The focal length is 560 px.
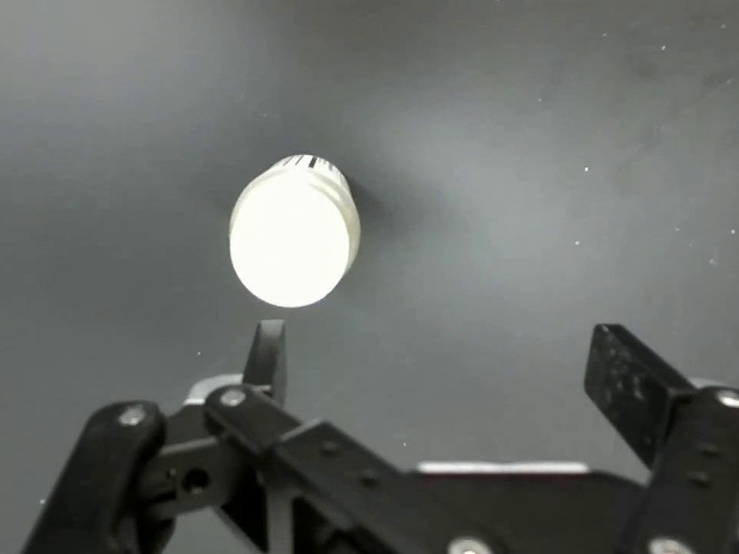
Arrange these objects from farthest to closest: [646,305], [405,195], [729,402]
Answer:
1. [646,305]
2. [405,195]
3. [729,402]

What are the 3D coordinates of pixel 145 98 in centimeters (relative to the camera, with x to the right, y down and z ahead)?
(-11.1, -8.8, 27.3)

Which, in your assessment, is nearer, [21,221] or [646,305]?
[21,221]

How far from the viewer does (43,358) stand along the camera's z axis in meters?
0.306

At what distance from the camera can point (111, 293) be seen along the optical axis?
0.298 metres

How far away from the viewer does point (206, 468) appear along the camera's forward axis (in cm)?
11.2

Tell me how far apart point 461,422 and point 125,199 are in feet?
0.740

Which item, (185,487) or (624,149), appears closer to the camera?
(185,487)

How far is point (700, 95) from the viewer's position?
0.294m

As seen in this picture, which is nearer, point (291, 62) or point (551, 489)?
point (551, 489)

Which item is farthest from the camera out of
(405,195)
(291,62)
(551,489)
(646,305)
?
(646,305)

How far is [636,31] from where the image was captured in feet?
0.928

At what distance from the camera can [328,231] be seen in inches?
7.51

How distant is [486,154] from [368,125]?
0.063 m

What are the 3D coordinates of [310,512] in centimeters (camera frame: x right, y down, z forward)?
(-1.0, 4.1, 9.8)

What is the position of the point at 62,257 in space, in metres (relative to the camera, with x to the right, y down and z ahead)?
(-0.163, -0.010, 0.291)

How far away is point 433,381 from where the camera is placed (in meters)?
0.327

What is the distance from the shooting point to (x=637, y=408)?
5.48 inches

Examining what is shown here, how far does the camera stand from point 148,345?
0.308 metres

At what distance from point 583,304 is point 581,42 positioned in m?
0.135

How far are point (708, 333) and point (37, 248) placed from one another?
0.372 m

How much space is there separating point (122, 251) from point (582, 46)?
25.5 cm

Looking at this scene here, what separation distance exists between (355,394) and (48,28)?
0.802 ft
